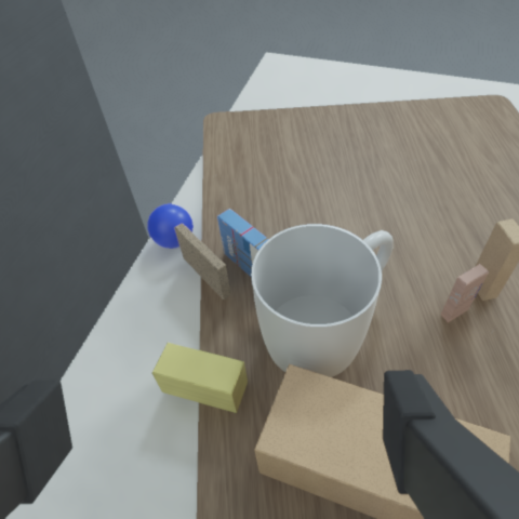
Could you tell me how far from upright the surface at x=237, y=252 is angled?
0 degrees.
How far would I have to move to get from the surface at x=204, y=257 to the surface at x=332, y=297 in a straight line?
10.7 cm.
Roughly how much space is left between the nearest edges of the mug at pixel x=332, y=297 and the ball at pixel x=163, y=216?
10.3 cm.
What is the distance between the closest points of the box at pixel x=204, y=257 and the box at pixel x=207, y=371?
6.3 cm.
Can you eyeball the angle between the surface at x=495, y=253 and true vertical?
0 degrees.
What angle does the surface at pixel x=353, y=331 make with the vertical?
1 degree.
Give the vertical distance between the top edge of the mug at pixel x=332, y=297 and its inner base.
7.8 cm.
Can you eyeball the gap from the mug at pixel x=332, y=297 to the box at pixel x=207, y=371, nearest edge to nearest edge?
2.1 cm.
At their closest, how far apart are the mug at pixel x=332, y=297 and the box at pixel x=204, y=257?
3.7 cm.
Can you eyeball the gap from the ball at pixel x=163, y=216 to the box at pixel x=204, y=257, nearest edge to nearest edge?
0.6 cm.
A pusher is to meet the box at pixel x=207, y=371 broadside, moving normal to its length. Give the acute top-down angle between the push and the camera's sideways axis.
68 degrees.
